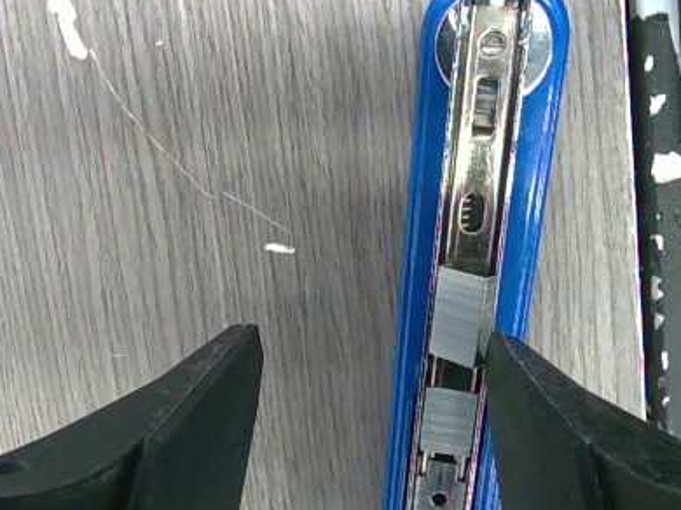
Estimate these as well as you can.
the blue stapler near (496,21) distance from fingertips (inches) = 2.9
